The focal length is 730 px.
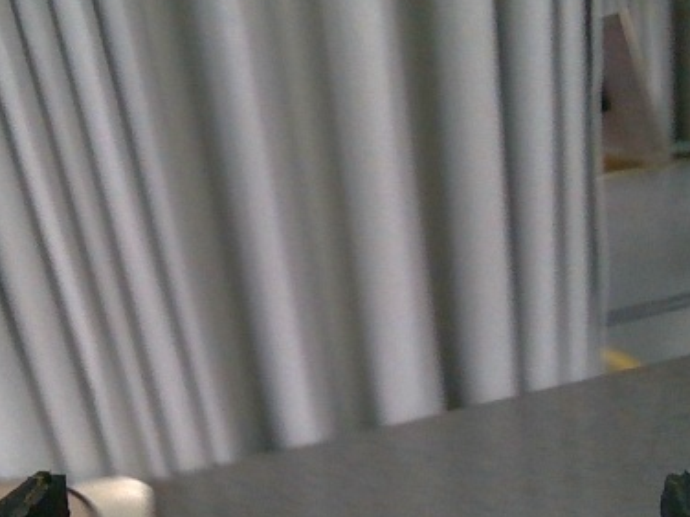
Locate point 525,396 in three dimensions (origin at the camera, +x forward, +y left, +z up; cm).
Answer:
(67.7, -16.5, -12.8)

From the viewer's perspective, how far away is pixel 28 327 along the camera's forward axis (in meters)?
0.54

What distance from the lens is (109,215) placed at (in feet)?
1.77

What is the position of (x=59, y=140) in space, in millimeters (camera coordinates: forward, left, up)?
(518, 204, 85)

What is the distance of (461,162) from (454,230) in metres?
0.06

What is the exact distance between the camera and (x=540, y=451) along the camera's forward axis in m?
0.58

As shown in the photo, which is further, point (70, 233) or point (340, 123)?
point (340, 123)

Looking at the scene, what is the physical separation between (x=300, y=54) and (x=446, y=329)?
267mm

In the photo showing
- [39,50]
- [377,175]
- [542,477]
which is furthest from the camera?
[377,175]

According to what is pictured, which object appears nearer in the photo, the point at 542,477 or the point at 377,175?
the point at 542,477

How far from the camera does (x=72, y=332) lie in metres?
0.55

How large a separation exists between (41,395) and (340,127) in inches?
12.73

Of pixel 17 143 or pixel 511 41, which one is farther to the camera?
pixel 511 41

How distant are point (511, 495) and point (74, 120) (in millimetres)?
416

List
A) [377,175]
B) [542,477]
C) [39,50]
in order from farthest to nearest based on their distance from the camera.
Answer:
[377,175], [542,477], [39,50]

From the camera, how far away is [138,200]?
21.20 inches

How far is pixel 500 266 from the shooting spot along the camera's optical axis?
63.0 centimetres

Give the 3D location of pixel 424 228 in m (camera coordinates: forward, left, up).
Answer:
(0.638, -0.067, 0.025)

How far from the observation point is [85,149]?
0.53m

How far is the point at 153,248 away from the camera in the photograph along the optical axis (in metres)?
0.55

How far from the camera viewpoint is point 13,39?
49.4 cm

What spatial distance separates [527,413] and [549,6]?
336mm

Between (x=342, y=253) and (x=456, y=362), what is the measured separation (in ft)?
0.48
